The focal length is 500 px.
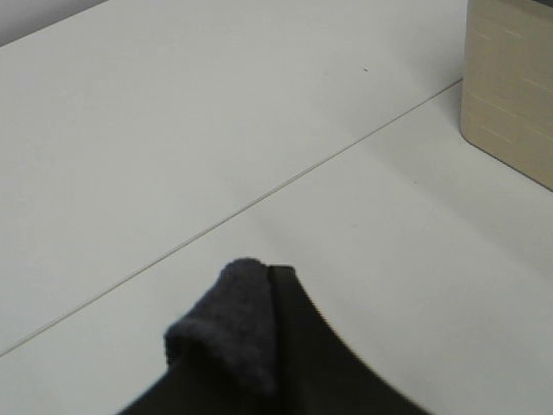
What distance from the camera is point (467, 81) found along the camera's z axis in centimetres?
50.7

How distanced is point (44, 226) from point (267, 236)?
10.34 inches

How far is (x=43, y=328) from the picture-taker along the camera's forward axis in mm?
496

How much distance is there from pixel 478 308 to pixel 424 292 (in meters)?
0.04

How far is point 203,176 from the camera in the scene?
59.0 centimetres

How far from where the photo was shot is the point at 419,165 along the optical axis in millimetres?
554

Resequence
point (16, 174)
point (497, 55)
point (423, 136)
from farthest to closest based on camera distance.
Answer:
1. point (16, 174)
2. point (423, 136)
3. point (497, 55)

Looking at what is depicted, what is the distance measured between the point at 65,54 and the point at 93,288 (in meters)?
0.47

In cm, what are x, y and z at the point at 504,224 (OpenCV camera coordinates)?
(21.8, 1.6, 49.4)

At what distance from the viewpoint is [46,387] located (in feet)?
1.50

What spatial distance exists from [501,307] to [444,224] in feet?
0.31

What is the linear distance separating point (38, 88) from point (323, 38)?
44.1 cm

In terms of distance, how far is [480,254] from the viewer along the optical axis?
47.9cm

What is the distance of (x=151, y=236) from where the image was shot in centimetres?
54.6

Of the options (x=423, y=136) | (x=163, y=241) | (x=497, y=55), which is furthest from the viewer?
(x=423, y=136)

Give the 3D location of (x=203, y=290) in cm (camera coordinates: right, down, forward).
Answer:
(-7.2, 8.0, 49.5)

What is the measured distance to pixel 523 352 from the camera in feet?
1.38

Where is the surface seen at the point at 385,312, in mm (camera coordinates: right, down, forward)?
(96, 92, 456)

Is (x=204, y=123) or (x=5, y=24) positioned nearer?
(x=204, y=123)

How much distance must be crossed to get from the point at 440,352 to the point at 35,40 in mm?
806

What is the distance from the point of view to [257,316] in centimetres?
9.6

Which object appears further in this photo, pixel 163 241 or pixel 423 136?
pixel 423 136

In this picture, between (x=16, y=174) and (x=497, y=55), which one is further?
(x=16, y=174)
